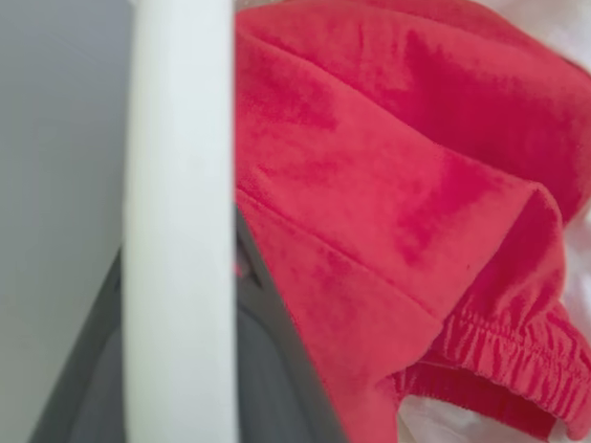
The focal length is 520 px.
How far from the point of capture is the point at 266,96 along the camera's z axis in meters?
0.136

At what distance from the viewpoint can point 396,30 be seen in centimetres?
15.4

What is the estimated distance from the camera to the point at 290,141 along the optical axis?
0.135m

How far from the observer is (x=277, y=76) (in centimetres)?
13.5
